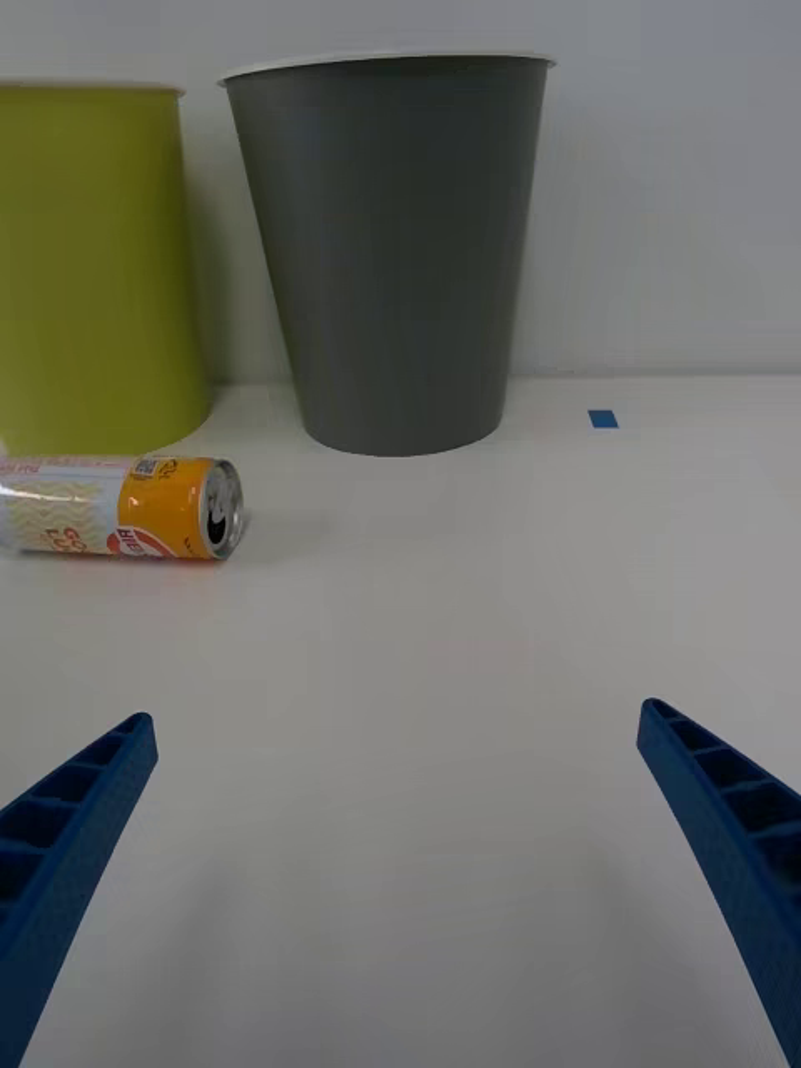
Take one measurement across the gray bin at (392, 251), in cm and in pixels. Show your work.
Actual span ≈ 22.8 cm
Opposite edges: (386, 55), (386, 456)
Span in the image = 456 - 55 = 401 px
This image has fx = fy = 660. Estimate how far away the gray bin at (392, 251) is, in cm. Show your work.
Depth = focal length * actual span / span in the image = 660 * 22.8 / 401 = 37.5 cm
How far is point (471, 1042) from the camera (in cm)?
16.0
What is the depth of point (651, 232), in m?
0.529
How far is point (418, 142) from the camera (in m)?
0.348
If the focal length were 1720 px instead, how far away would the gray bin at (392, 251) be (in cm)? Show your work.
Depth = focal length * actual span / span in the image = 1720 * 22.8 / 401 = 97.8 cm
